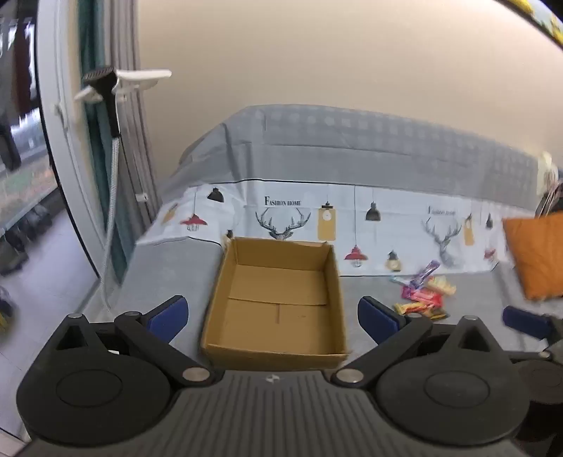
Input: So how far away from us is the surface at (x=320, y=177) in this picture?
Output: 88 centimeters
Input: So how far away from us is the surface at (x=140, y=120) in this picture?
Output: 97 centimeters
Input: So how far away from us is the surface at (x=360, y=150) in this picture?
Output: 86 centimeters
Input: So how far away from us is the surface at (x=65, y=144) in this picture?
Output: 80 centimeters
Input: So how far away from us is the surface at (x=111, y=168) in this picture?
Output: 80 centimeters
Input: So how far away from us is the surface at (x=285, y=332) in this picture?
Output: 61 centimeters
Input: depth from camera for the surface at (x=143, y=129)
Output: 100 centimeters
